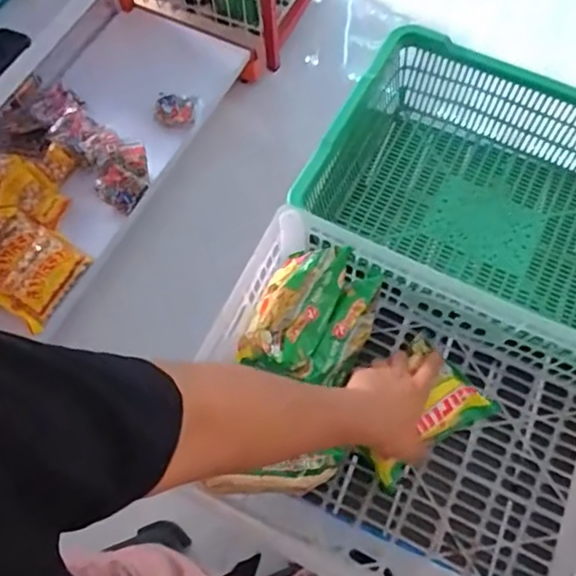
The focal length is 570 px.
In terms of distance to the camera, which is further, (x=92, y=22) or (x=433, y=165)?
(x=92, y=22)

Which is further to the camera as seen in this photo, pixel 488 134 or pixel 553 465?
pixel 488 134

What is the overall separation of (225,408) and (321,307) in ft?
0.781

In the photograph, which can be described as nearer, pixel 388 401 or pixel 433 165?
pixel 388 401

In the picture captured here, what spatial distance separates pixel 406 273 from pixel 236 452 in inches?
11.41

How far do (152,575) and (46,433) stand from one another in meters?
0.310

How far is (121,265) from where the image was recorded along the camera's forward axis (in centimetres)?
216.0

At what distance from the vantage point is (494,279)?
747 mm

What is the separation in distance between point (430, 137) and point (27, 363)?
713 millimetres

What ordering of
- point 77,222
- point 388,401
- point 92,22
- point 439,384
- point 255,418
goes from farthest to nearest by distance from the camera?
point 92,22 → point 77,222 → point 439,384 → point 388,401 → point 255,418

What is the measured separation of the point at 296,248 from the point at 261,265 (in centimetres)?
6.1

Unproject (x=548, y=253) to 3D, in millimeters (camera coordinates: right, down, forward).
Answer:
(346, -46, 763)

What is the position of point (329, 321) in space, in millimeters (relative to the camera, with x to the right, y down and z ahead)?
(46, 37, 625)

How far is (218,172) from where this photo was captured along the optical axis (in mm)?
2116

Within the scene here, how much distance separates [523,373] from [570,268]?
17.2 cm

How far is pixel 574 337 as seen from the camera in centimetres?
57.3

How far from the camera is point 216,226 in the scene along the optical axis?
7.265ft

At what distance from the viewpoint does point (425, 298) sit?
64.7 centimetres

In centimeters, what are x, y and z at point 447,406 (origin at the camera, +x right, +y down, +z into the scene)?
(17.0, 12.7, 61.2)

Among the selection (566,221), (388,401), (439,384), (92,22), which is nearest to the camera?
(388,401)

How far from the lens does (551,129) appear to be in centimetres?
79.5

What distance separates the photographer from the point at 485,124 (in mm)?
823

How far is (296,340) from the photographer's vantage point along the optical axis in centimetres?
61.1
